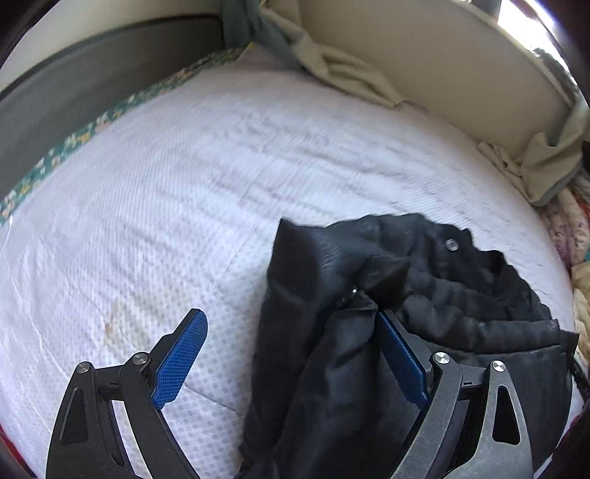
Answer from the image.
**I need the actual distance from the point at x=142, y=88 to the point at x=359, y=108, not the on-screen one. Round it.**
23 inches.

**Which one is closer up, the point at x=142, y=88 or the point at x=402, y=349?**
The point at x=402, y=349.

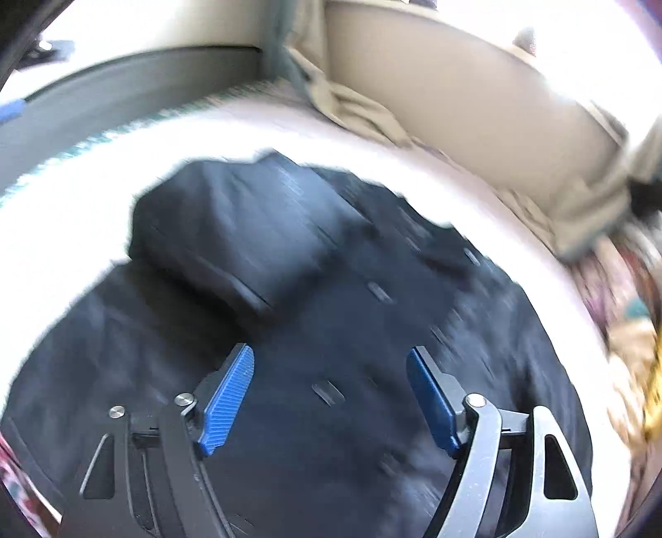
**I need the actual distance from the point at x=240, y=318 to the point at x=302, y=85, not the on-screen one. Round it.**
32 inches.

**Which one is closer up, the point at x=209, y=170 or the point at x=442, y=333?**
The point at x=209, y=170.

